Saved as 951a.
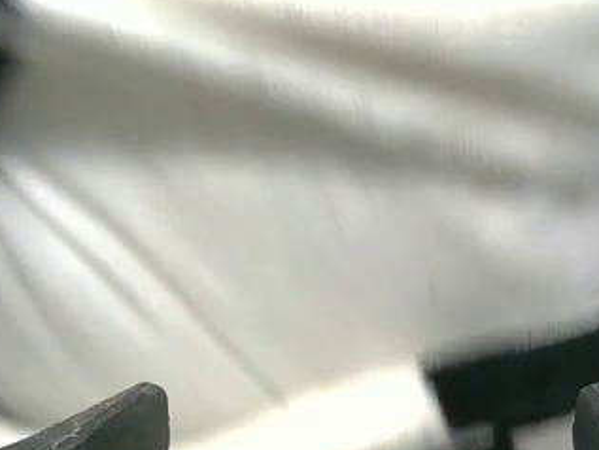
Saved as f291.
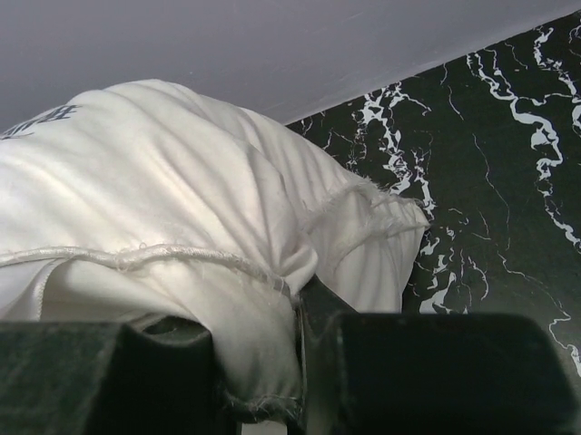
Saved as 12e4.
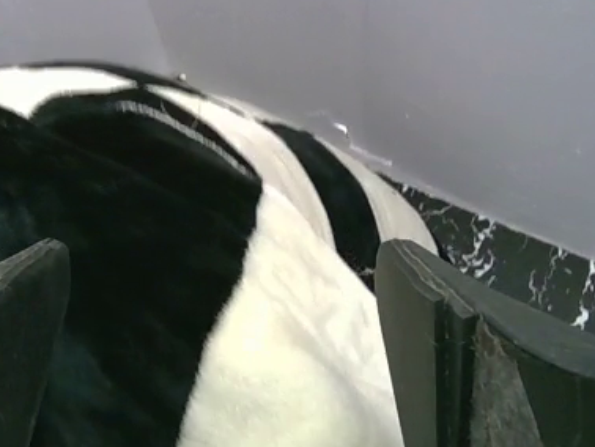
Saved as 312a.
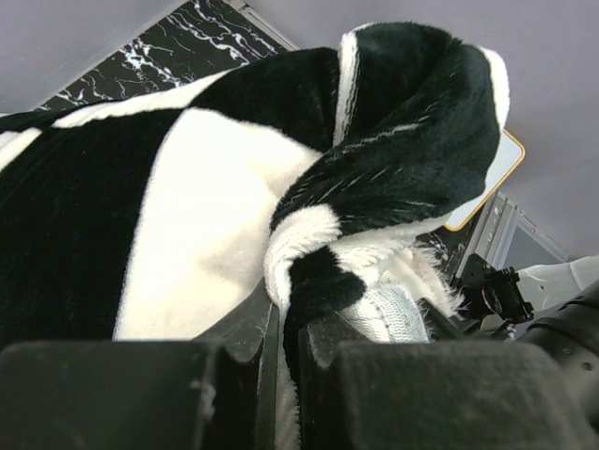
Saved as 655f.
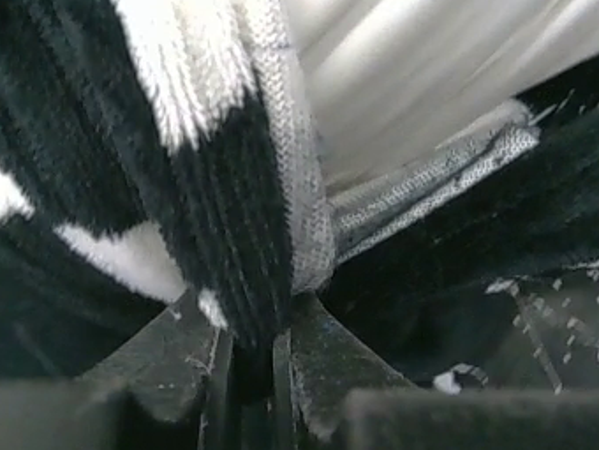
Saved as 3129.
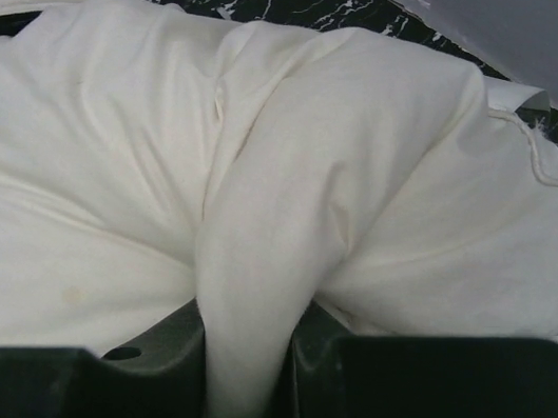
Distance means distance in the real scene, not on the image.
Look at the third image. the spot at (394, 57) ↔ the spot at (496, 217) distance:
0.224 m
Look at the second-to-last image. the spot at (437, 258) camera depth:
0.152 m
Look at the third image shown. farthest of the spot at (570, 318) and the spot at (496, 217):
the spot at (496, 217)
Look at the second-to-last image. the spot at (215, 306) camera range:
0.106 m
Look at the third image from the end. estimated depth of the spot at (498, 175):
0.711 m
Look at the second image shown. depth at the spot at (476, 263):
0.322 m
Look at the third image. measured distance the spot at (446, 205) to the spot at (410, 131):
0.100 m
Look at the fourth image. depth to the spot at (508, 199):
0.848 m
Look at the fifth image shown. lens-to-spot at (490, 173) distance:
0.149 m
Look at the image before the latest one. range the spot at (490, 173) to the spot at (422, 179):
0.016 m
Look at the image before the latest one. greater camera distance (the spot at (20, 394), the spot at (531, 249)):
the spot at (531, 249)
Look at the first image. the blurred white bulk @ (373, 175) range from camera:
0.172 m
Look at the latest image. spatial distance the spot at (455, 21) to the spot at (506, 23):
0.062 m
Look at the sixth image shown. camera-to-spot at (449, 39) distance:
0.458 m
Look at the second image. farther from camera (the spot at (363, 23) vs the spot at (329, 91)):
the spot at (329, 91)
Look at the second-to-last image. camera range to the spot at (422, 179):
0.145 m
